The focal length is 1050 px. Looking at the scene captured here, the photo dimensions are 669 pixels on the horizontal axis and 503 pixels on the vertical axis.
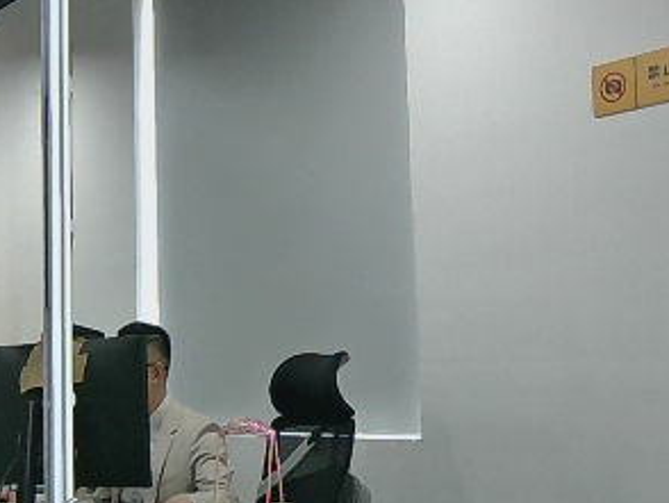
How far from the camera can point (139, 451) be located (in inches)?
84.92

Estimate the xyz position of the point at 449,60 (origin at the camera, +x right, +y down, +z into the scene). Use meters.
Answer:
(0.384, -0.638, 3.528)

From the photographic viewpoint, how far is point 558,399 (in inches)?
124.23

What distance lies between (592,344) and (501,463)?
51.5 cm

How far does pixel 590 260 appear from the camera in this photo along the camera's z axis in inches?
121.71

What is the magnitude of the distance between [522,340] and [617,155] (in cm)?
64.3

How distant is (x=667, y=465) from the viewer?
9.443ft

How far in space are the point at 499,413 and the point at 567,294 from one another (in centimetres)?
45.8

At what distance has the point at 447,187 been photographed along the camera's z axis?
352.1 centimetres

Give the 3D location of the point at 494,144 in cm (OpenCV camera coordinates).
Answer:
(51.3, -34.2, 336.8)

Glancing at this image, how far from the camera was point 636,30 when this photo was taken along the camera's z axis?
118.09 inches

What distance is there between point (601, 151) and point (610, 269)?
1.140ft

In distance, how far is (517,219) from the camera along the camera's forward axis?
10.816 feet

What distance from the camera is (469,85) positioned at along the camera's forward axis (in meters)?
3.457

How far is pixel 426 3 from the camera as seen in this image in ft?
11.830

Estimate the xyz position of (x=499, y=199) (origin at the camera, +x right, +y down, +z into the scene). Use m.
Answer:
(0.526, -0.167, 3.354)
